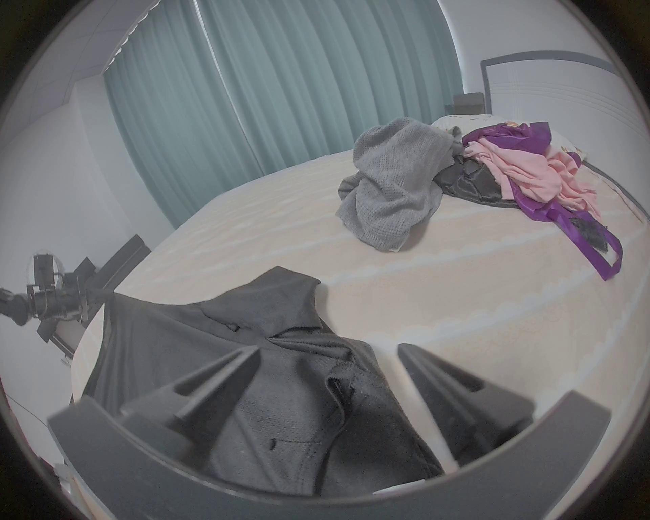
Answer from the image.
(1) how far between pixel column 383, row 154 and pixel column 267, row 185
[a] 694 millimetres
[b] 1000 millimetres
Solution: a
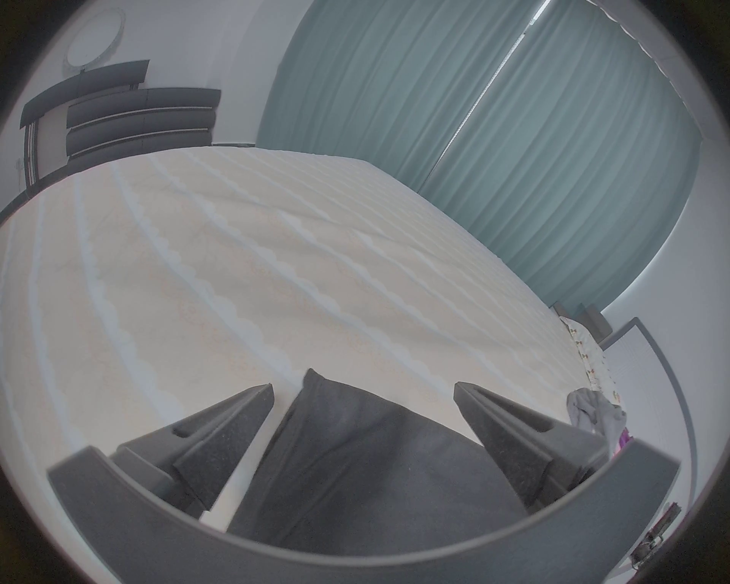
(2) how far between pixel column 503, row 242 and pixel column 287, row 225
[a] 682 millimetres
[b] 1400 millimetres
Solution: b
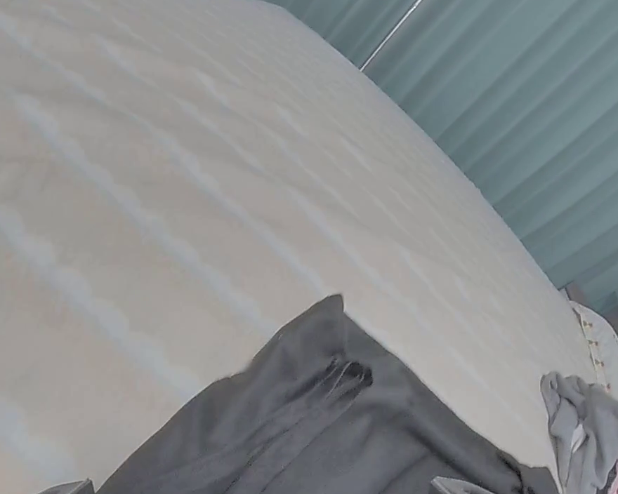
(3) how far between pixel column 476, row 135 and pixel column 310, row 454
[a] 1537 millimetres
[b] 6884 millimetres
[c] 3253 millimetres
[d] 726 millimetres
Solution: a
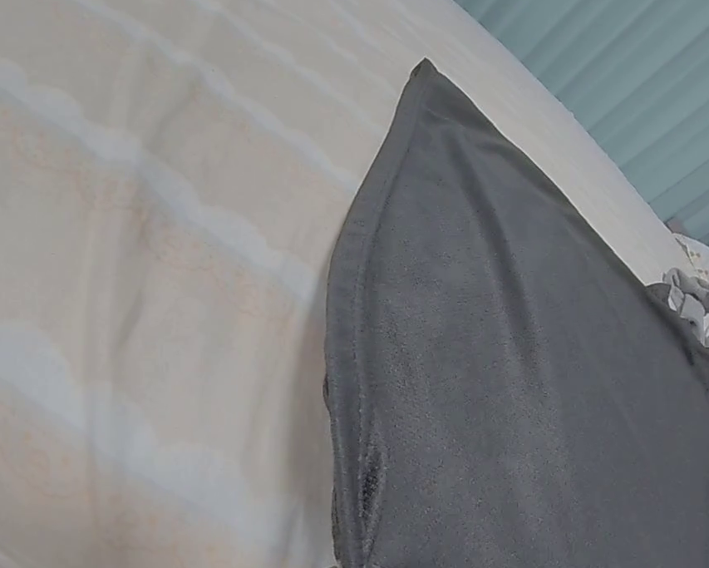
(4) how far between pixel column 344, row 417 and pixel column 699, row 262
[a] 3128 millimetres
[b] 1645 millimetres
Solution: b
